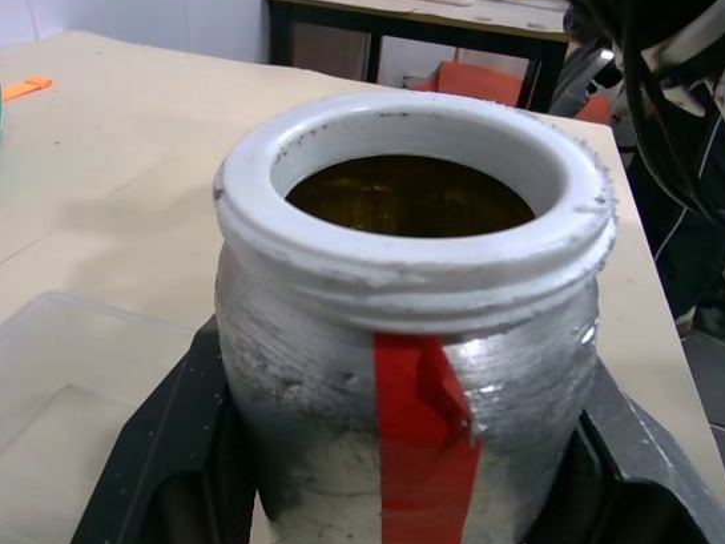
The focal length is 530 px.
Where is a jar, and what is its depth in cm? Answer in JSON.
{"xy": [317, 295], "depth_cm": 5.2}
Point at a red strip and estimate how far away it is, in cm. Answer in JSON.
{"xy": [417, 524], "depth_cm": 6.1}
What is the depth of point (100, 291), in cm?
29.4
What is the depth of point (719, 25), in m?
0.205
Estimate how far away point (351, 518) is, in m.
0.062
